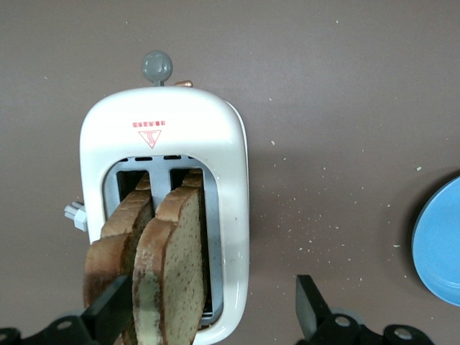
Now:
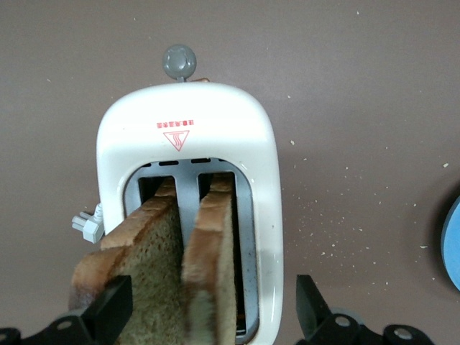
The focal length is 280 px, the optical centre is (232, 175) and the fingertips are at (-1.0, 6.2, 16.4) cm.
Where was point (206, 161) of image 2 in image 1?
[177, 158]
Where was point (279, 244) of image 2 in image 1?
[244, 235]
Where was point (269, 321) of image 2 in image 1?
[233, 306]
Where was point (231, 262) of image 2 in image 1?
[194, 251]
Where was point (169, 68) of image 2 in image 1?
[147, 72]
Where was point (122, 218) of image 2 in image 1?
[103, 208]
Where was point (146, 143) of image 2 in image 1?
[123, 140]
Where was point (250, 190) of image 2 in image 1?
[215, 185]
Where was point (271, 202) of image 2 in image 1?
[235, 196]
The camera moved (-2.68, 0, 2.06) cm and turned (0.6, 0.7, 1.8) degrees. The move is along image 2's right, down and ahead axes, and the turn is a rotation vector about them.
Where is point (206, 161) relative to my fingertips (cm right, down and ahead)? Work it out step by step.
In image 1: (177, 158)
Lens distortion: small
Corrected for the turn = (177, 158) rotated by (-0.6, -0.7, -1.8) degrees = (173, 163)
Shift in x = 173 - 206 = -33 px
Pixels from centre = 173 - 232 = -59 px
Depth = (focal length × move right - pixels from centre × move ahead) / shift = (280 × (-2.68) - (-59) × 2.06) / (-33) = (-750.4 - (-121.54)) / (-33) = -628.86 / (-33) = 19.1 cm
Right of the camera = (x - centre x) × depth / focal length = (206 - 232) × 19.1 / 280 = -1.8 cm
Down from the camera = (y - centre y) × depth / focal length = (161 - 175) × 19.1 / 280 = -1.0 cm
Offset = (right, down, depth) - fingertips = (-1.8, -1.0, 19.1) - (-1.0, 6.2, 16.4) = (-0.8, -7.2, 2.7) cm
Between the fingers? no
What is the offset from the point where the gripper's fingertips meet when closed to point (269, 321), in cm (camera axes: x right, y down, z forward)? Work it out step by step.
In image 1: (233, 306)
Lens distortion: small
Corrected for the turn = (233, 306) rotated by (-0.6, -0.7, -1.8) degrees = (234, 310)
Shift in x = 234 - 269 = -35 px
Pixels from centre = 234 - 232 = 2 px
Depth = (focal length × move right - pixels from centre × move ahead) / shift = (280 × (-2.68) - 2 × 2.06) / (-35) = (-750.4 - 4.12) / (-35) = -754.52 / (-35) = 21.6 cm
Right of the camera = (x - centre x) × depth / focal length = (269 - 232) × 21.6 / 280 = 2.9 cm
Down from the camera = (y - centre y) × depth / focal length = (321 - 175) × 21.6 / 280 = 11.3 cm
Offset = (right, down, depth) - fingertips = (2.9, 11.3, 21.6) - (-1.0, 6.2, 16.4) = (3.9, 5.1, 5.2) cm
Between the fingers? no
